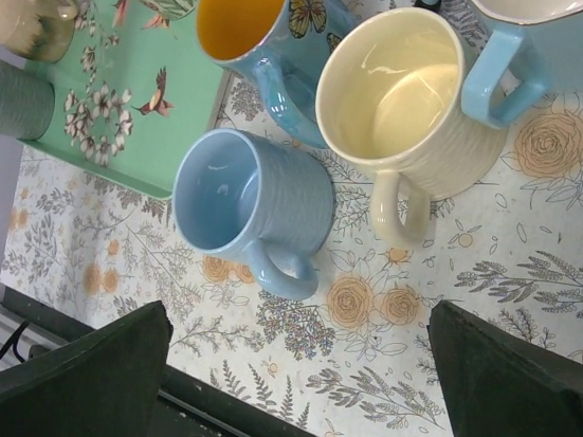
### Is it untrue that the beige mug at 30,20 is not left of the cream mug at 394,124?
yes

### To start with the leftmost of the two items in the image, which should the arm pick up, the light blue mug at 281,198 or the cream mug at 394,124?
the light blue mug

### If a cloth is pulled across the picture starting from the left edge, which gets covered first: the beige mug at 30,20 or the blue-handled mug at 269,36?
the beige mug

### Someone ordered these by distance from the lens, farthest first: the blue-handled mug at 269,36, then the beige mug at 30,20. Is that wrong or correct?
wrong

